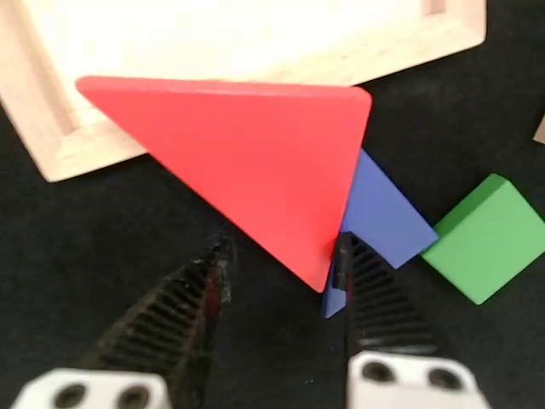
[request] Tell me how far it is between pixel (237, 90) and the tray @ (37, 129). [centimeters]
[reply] 5.4 centimeters
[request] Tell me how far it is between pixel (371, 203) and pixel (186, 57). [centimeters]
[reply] 6.8 centimeters
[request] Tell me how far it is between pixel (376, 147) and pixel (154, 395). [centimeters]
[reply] 9.2 centimeters
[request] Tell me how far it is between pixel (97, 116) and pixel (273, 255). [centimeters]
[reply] 6.4 centimeters
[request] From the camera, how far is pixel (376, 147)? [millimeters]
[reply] 123 millimeters
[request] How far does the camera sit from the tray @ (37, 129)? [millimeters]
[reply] 100 millimeters
